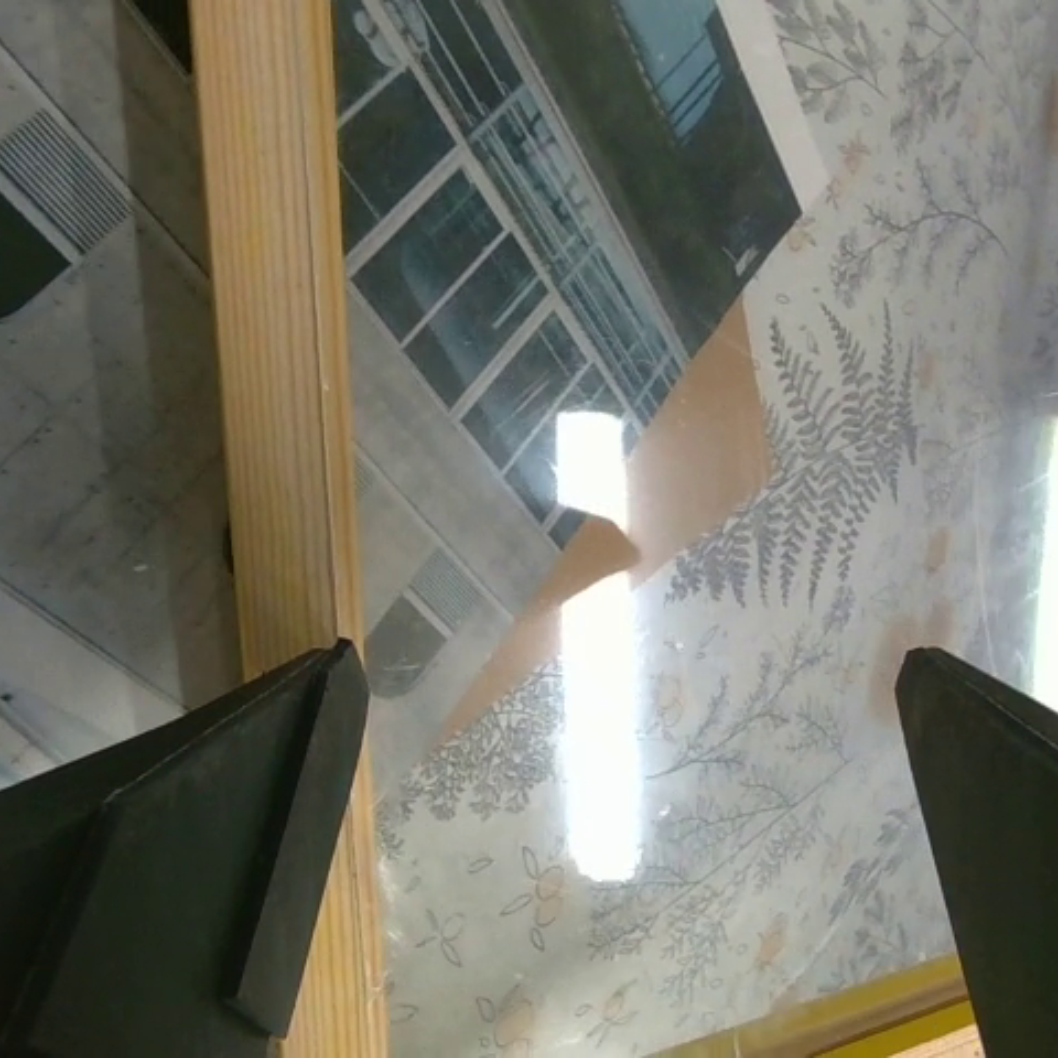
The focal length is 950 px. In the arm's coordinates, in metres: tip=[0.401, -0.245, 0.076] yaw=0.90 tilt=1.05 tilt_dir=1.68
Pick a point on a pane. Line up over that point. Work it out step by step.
Pane: pixel (530, 384)
Going straight down, the gripper lands at: (395, 592)
Offset right in the picture: about 0.037 m
Offset up in the picture: about 0.039 m
Picture right, in the arm's axes = (cos(yaw), sin(yaw)) = (cos(0.90), sin(0.90)) = (0.622, 0.783)
Picture up, in the arm's axes = (-sin(yaw), cos(yaw)) = (-0.783, 0.622)
Move = offset right * picture right + offset up * picture up = 0.037 * (0.622, 0.783) + 0.039 * (-0.783, 0.622) = (-0.008, 0.053) m
Goal = tip + move = (0.401, -0.245) + (-0.008, 0.053) = (0.393, -0.192) m
Length of the move = sqrt((-0.008)^2 + 0.053^2) = 0.054 m
Already lined up (within 0.02 m)? 0.054 >= 0.02, so no
